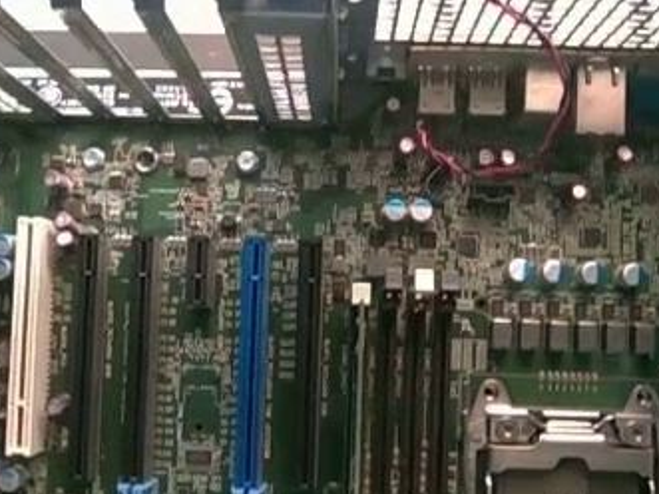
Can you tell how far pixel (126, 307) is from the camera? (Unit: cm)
29.3

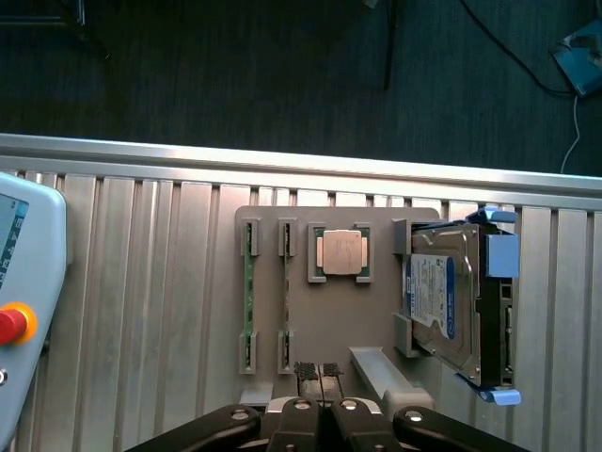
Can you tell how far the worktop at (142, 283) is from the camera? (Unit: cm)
37.4

